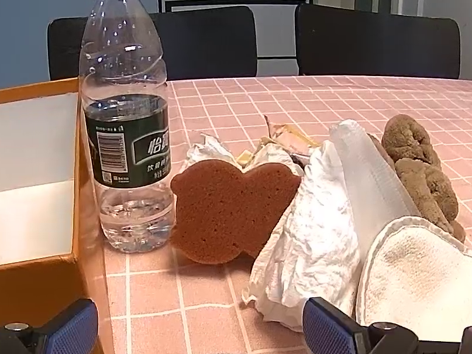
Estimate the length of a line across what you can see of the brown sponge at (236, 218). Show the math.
True size ~ 6.7 cm
Edge pixels: (236, 167), (236, 257)
Size in the image = 257 - 167 = 90 px
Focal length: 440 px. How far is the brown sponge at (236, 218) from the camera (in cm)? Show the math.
Distance from the camera = focal length * true size / size in the image = 440 * 6.7 / 90 = 32.8 cm
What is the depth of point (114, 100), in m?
0.295
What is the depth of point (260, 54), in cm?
216.4
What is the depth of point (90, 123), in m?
0.310
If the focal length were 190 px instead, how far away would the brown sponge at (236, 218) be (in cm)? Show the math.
Distance from the camera = focal length * true size / size in the image = 190 * 6.7 / 90 = 14.1 cm
